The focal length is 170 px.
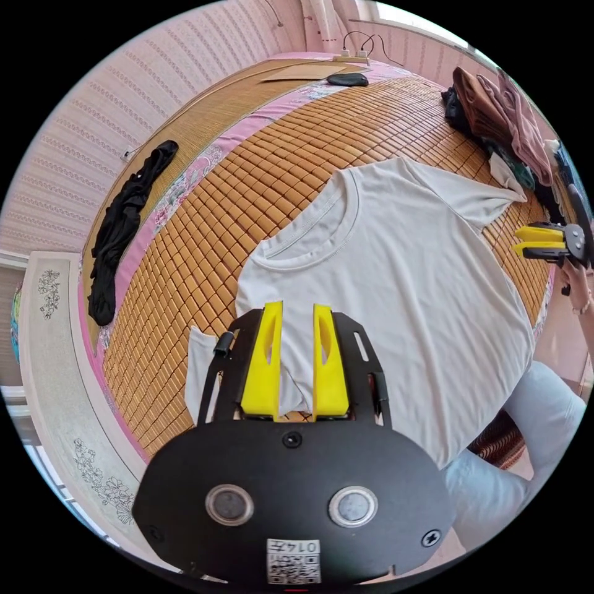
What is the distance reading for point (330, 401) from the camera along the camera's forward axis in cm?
6.3

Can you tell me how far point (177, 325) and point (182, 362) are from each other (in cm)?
7.4

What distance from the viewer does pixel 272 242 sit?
0.854ft

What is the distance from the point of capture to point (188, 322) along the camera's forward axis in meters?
0.284

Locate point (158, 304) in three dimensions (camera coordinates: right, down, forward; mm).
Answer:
(-317, 3, 310)

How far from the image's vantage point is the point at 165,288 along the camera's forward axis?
30.3 centimetres

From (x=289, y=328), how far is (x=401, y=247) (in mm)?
214

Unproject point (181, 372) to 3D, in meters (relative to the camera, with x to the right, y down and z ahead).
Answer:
(-0.240, 0.140, 0.287)

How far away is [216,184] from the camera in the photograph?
0.300m

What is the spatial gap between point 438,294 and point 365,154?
0.931 ft

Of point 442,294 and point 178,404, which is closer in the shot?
point 442,294

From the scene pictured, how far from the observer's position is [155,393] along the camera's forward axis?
0.308 metres

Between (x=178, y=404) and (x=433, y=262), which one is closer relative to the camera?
(x=433, y=262)

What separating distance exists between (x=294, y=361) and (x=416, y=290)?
0.706 ft

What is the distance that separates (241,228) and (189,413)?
39.1 cm

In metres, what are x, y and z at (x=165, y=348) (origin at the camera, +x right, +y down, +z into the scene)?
(-0.290, 0.097, 0.300)

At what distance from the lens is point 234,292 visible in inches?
10.72

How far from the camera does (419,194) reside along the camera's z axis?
0.746 feet

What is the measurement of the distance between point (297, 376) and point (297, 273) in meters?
0.157

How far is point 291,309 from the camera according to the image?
0.261 m
